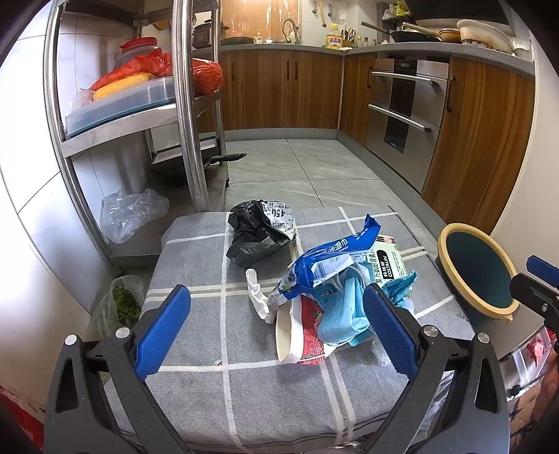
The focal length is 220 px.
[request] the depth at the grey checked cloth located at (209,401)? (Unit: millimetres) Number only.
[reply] 174
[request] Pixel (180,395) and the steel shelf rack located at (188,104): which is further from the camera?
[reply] steel shelf rack located at (188,104)
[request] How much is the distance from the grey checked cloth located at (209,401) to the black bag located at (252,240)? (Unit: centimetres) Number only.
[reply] 23.5
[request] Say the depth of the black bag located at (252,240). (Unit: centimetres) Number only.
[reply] 32.7
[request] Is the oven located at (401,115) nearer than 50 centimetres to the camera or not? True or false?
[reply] false
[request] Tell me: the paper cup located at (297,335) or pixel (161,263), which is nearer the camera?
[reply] paper cup located at (297,335)
